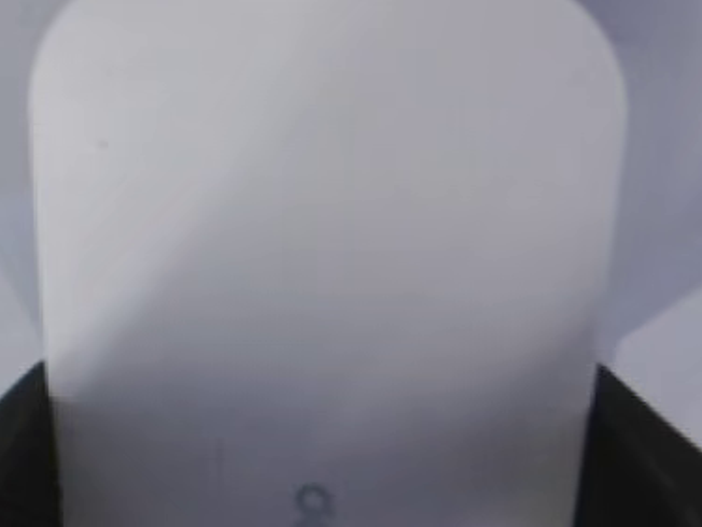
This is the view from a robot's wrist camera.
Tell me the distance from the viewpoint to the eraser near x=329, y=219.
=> 3.8 inches
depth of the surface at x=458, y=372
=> 4.0 inches
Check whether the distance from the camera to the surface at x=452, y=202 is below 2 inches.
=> No
